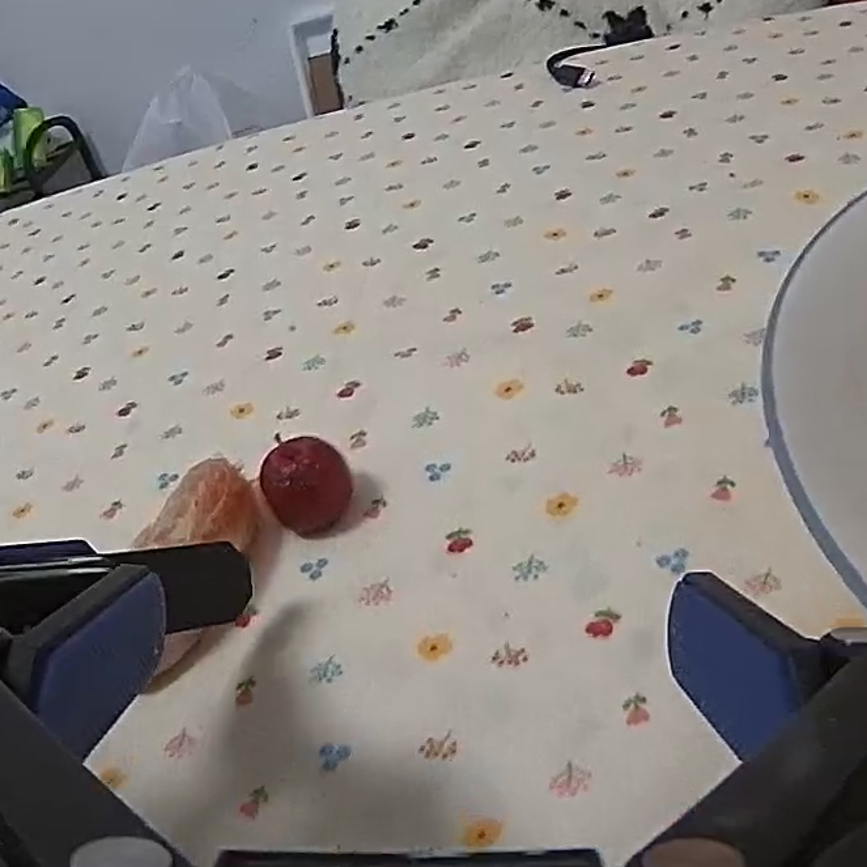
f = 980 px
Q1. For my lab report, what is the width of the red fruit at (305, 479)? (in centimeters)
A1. 2.5 centimeters

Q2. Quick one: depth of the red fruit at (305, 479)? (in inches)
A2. 9.5 inches

